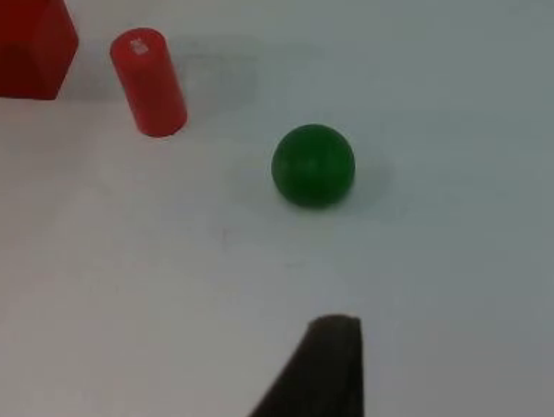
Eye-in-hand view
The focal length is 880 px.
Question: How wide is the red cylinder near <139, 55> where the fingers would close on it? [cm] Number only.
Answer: 2.7

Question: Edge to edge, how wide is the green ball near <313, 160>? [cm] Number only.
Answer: 4.3

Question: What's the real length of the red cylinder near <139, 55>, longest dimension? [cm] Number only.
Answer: 6.4

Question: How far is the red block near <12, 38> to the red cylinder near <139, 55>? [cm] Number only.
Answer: 7.9

